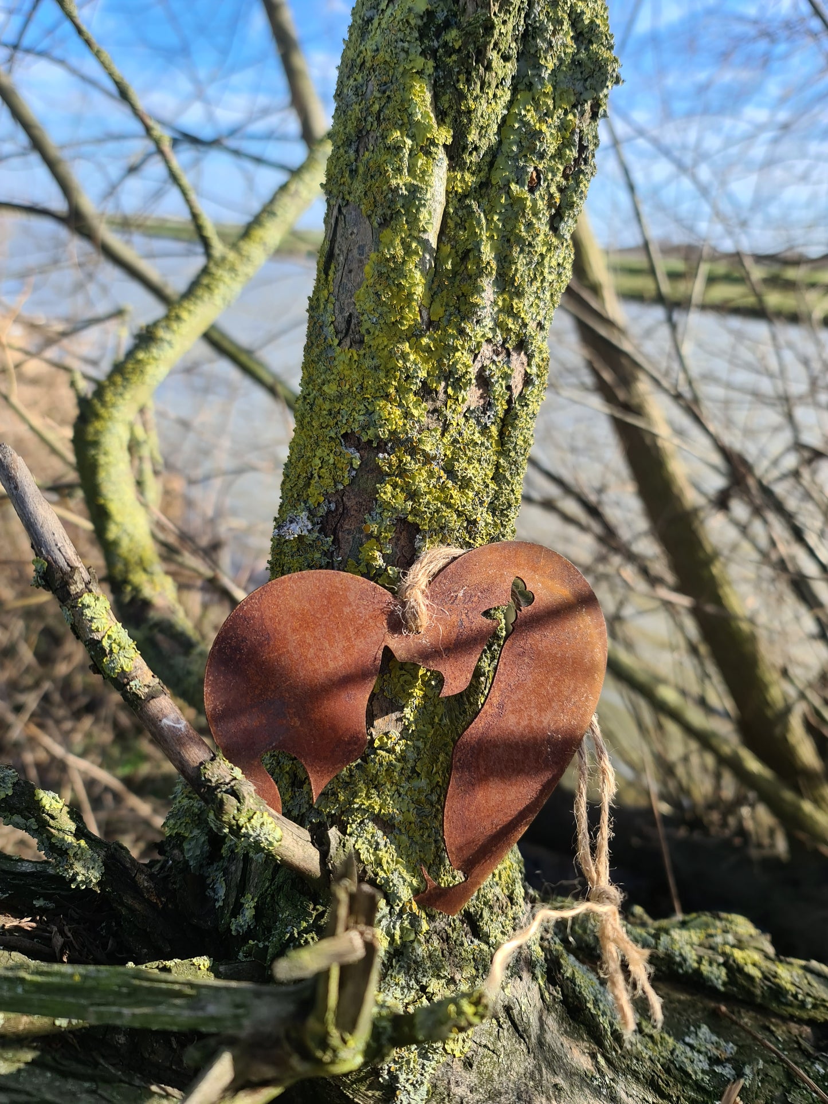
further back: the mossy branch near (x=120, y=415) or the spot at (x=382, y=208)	mossy branch near (x=120, y=415)
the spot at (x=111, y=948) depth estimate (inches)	10.4
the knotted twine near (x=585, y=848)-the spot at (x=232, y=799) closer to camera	spot at (x=232, y=799)
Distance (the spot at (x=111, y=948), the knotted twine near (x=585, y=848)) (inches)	4.9
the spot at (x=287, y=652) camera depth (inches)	10.0
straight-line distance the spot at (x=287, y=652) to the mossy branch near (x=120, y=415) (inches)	7.4
